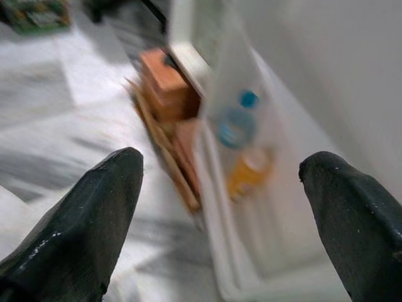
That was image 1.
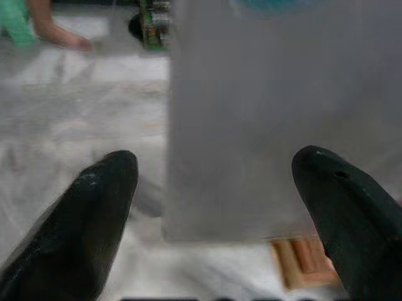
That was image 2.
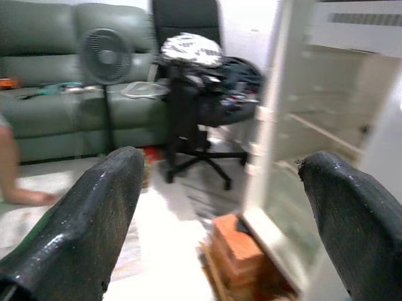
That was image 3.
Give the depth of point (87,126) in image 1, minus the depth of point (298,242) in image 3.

12.2 centimetres

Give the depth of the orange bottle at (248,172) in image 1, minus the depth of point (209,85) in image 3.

-72.2 centimetres

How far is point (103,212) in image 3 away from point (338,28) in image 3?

68.9 centimetres

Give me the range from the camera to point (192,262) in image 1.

74.7 centimetres

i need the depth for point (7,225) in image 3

110.7 centimetres

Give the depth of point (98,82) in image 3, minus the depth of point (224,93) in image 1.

69.8 centimetres

